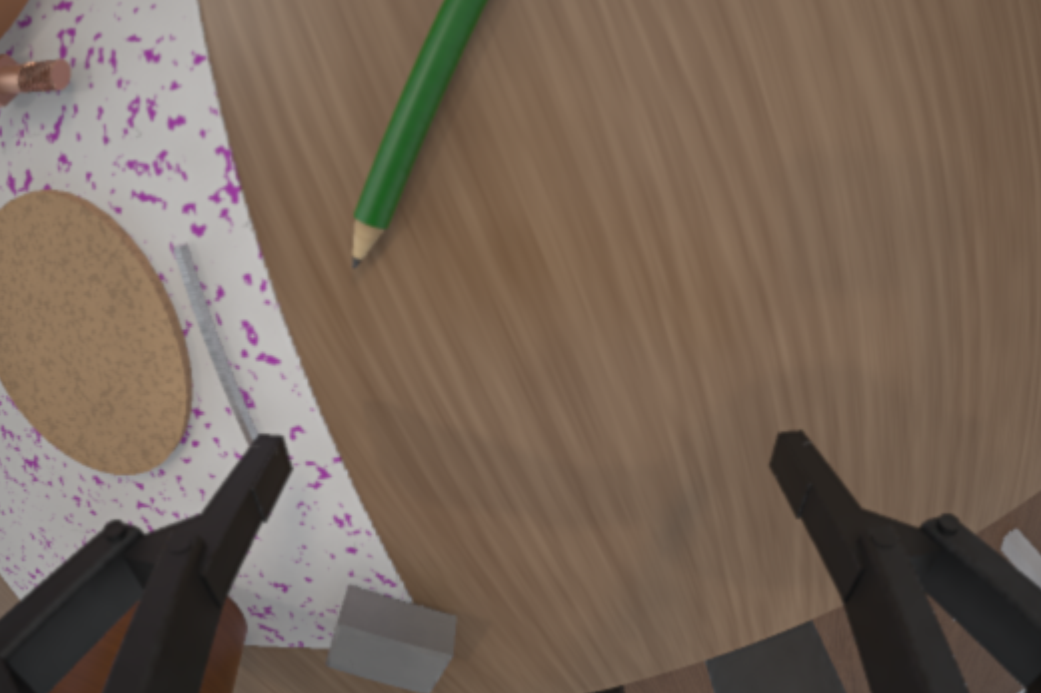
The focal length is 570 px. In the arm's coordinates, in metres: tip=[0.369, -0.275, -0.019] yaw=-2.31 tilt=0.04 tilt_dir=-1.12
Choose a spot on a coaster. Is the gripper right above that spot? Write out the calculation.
Coaster: pixel (82, 332)
Going straight down, the gripper lands at: (528, 392)
Error right in the picture: about -0.124 m
Error up in the picture: about 0.017 m
Picture right, in the arm's axes = (cos(yaw), sin(yaw)) = (cos(-2.31), sin(-2.31)) = (-0.674, -0.739)
Picture up, in the arm's axes = (-sin(yaw), cos(yaw)) = (0.739, -0.674)
Move = error right * picture right + error up * picture up = -0.124 * (-0.674, -0.739) + 0.017 * (0.739, -0.674) = (0.096, 0.080) m
Target = tip + move = (0.369, -0.275) + (0.096, 0.080) = (0.465, -0.195) m
Length of the move = sqrt(0.096^2 + 0.080^2) = 0.125 m
Lined up (within 0.02 m)? 0.125 >= 0.02, so no
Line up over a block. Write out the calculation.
Block: pixel (392, 640)
Going straight down, the gripper lands at: (528, 392)
Error right in the picture: about -0.042 m
Error up in the picture: about -0.079 m
Picture right, in the arm's axes = (cos(yaw), sin(yaw)) = (cos(-2.31), sin(-2.31)) = (-0.674, -0.739)
Picture up, in the arm's axes = (-sin(yaw), cos(yaw)) = (0.739, -0.674)
Move = error right * picture right + error up * picture up = -0.042 * (-0.674, -0.739) + (-0.079) * (0.739, -0.674) = (-0.030, 0.084) m
Target = tip + move = (0.369, -0.275) + (-0.030, 0.084) = (0.339, -0.191) m
Length of the move = sqrt((-0.030)^2 + 0.084^2) = 0.089 m
Lined up to begin with (within 0.02 m)? 0.089 >= 0.02, so no
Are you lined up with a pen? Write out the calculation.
Pen: pixel (460, 20)
Going straight down, the gripper lands at: (528, 392)
Error right in the picture: about -0.012 m
Error up in the picture: about 0.083 m
Picture right, in the arm's axes = (cos(yaw), sin(yaw)) = (cos(-2.31), sin(-2.31)) = (-0.674, -0.739)
Picture up, in the arm's axes = (-sin(yaw), cos(yaw)) = (0.739, -0.674)
Move = error right * picture right + error up * picture up = -0.012 * (-0.674, -0.739) + 0.083 * (0.739, -0.674) = (0.069, -0.047) m
Target = tip + move = (0.369, -0.275) + (0.069, -0.047) = (0.438, -0.322) m
Length of the move = sqrt(0.069^2 + (-0.047)^2) = 0.083 m
Lined up (within 0.02 m)? 0.083 >= 0.02, so no
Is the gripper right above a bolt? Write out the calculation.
Bolt: pixel (18, 78)
Going straight down, the gripper lands at: (528, 392)
Error right in the picture: about -0.127 m
Error up in the picture: about 0.087 m
Picture right, in the arm's axes = (cos(yaw), sin(yaw)) = (cos(-2.31), sin(-2.31)) = (-0.674, -0.739)
Picture up, in the arm's axes = (-sin(yaw), cos(yaw)) = (0.739, -0.674)
Move = error right * picture right + error up * picture up = -0.127 * (-0.674, -0.739) + 0.087 * (0.739, -0.674) = (0.150, 0.035) m
Target = tip + move = (0.369, -0.275) + (0.150, 0.035) = (0.519, -0.240) m
Length of the move = sqrt(0.150^2 + 0.035^2) = 0.154 m
Lined up (within 0.02 m)? 0.154 >= 0.02, so no
